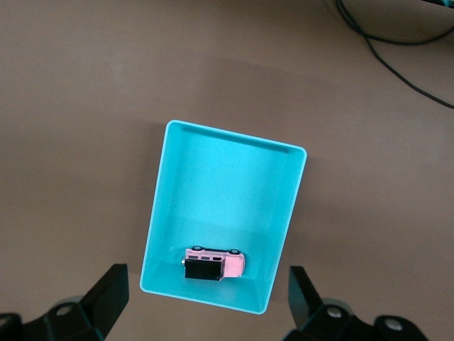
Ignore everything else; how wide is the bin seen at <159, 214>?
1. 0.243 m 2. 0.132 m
1

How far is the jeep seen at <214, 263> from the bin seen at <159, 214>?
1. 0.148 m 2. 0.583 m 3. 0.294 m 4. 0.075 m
1

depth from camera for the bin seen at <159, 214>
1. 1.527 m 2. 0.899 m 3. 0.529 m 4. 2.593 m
3

